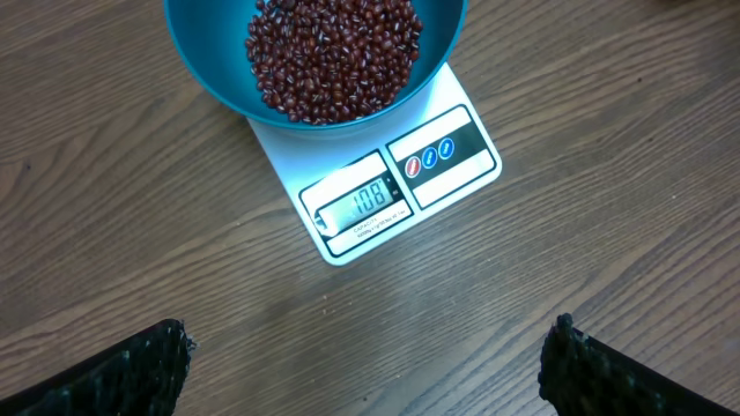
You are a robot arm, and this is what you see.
remaining TCP advance to the scale near (382, 184)?
1. 37.0 cm
2. 26.2 cm
3. 18.5 cm
3.

How far is the scale near (382, 184) displaced sideways from the gripper fingers?
Right: 0.7 cm

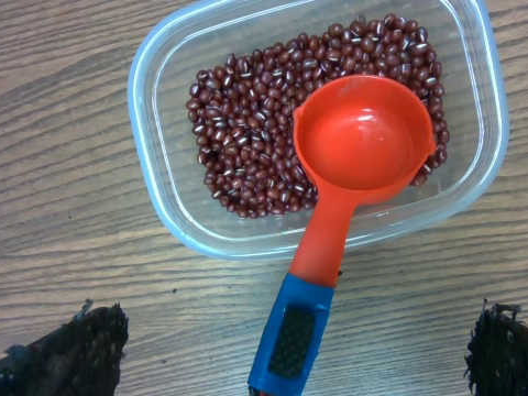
remaining TCP advance to the red scoop near (363, 130)?
1. 5.2 cm
2. 23.9 cm
3. 11.2 cm
4. 2.4 cm
3.

How far is the red scoop near (363, 130) displaced sideways from the gripper fingers?
1. left: 3.1 cm
2. right: 3.1 cm
2.

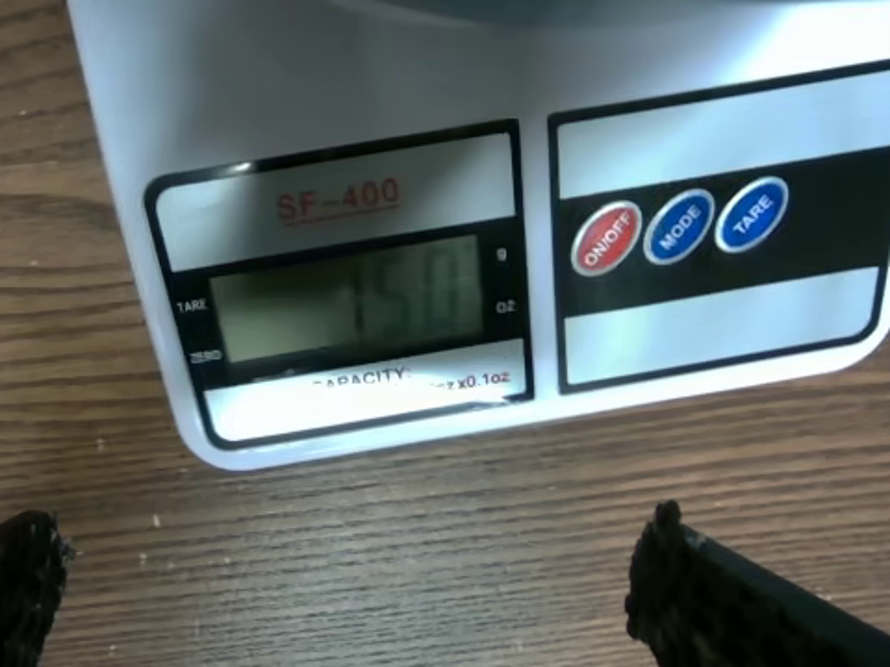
remaining TCP advance to the display near (347, 295)?
1. 5.5 cm
2. 2.4 cm
3. 1.6 cm
4. 3.7 cm
4.

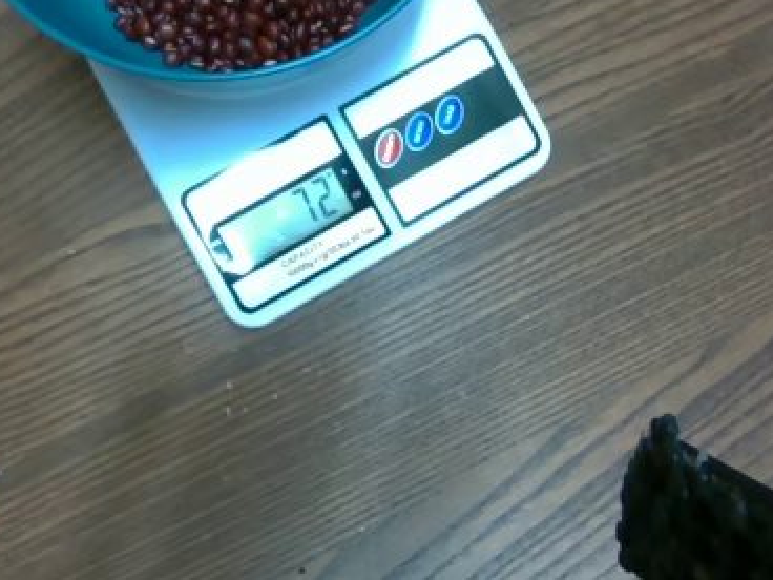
remaining TCP advance to the scale near (353, 202)?
1. 34.6 cm
2. 18.2 cm
3. 5.0 cm
4. 9.6 cm
2.

